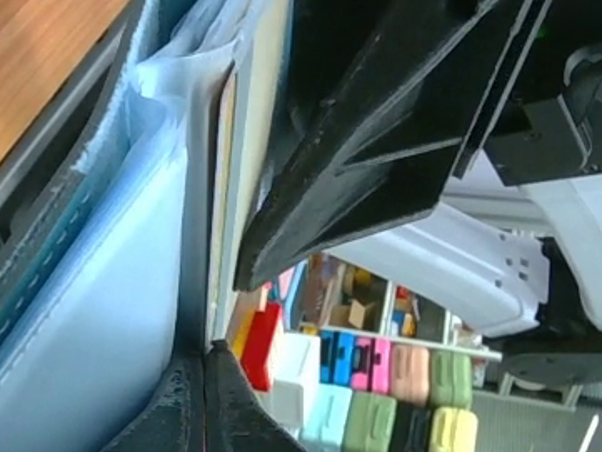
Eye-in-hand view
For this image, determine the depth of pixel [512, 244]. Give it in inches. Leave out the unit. 20
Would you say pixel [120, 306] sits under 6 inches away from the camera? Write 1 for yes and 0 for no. 1
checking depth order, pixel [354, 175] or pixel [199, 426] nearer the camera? pixel [199, 426]
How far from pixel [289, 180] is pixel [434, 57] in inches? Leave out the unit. 2
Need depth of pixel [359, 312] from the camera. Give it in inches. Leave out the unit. 180
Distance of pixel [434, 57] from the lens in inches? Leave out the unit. 7
